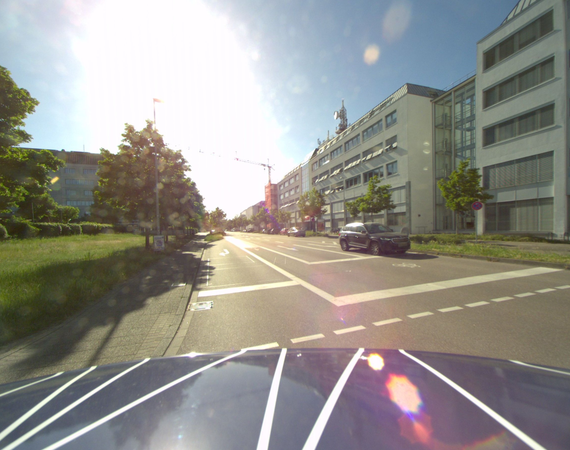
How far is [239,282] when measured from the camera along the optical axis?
7.43 metres

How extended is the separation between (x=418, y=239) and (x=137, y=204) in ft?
71.0

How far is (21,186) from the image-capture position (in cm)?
1014

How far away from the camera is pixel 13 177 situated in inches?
318

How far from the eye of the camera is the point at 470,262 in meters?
9.04

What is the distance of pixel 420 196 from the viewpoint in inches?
1202

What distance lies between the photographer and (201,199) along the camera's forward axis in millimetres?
33297

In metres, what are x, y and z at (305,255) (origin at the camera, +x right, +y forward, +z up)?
(1.23, 13.56, -1.83)

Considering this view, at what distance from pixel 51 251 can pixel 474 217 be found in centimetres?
4029

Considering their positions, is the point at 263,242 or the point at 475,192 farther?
the point at 263,242

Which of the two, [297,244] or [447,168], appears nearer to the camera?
[297,244]

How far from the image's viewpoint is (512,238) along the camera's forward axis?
657 inches

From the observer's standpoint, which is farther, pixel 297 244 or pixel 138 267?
pixel 297 244

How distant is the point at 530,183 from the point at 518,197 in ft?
4.28

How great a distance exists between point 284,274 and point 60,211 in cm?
4659

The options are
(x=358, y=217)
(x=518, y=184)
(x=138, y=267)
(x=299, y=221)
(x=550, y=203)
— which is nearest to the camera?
(x=138, y=267)

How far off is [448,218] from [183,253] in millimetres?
34483

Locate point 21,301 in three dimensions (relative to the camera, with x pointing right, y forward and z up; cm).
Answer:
(-556, 474, -162)

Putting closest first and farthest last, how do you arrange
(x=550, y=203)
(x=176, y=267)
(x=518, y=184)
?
(x=176, y=267), (x=550, y=203), (x=518, y=184)

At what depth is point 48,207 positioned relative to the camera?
108 ft

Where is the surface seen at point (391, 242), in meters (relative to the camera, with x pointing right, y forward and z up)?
(5.05, 10.79, -0.83)

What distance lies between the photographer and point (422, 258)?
1052 centimetres

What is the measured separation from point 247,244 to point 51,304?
19762 mm
